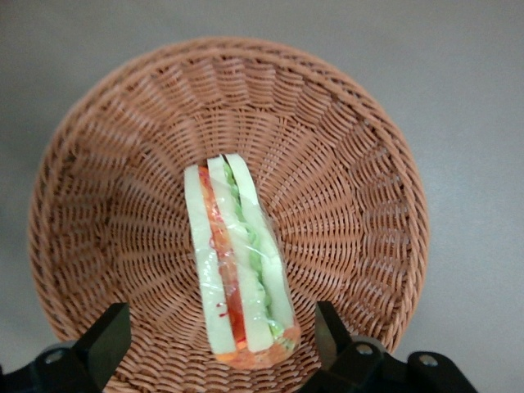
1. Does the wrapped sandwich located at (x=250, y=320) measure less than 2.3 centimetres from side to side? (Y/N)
N
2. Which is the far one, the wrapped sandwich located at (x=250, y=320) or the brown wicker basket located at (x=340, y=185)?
The brown wicker basket sits farther back.
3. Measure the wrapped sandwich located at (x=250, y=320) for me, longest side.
It comes to about 14.5 centimetres.
